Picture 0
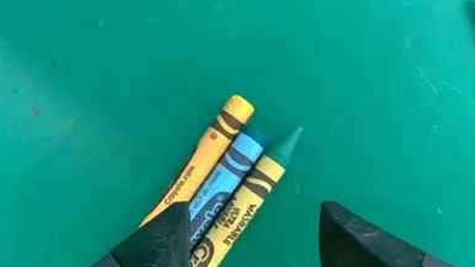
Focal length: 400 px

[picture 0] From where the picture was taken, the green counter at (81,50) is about 13 centimetres away.
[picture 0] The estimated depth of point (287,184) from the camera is 13 centimetres.
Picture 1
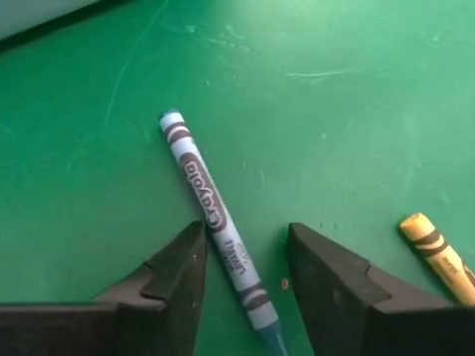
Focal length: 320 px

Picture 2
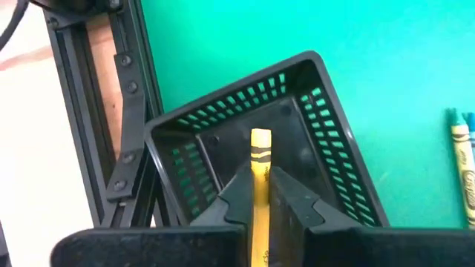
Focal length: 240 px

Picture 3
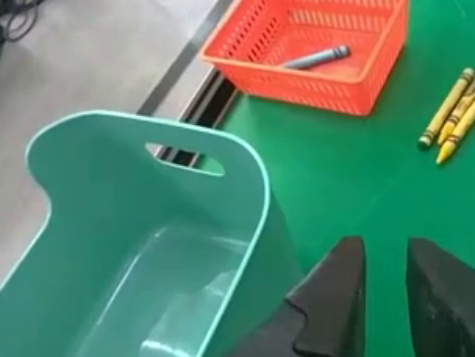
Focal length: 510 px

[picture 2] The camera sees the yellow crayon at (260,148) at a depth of 10 centimetres.
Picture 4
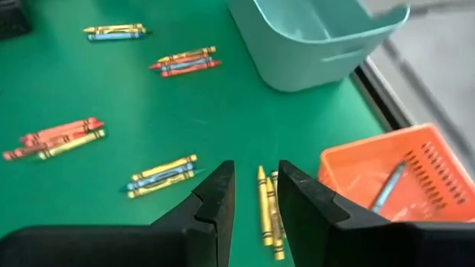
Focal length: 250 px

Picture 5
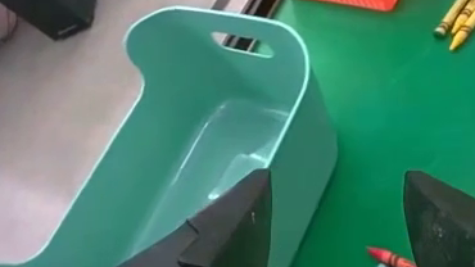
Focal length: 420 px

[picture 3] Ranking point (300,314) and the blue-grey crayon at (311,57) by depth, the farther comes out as the blue-grey crayon at (311,57).
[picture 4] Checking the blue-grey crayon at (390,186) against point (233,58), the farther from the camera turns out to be point (233,58).
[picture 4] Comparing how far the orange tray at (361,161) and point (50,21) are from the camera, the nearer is the orange tray at (361,161).
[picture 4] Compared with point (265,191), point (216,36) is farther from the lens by 12 centimetres.
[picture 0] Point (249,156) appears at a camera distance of 12 centimetres.
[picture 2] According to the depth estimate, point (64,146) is 21 centimetres from the camera.
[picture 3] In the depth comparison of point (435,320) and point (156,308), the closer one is point (435,320).
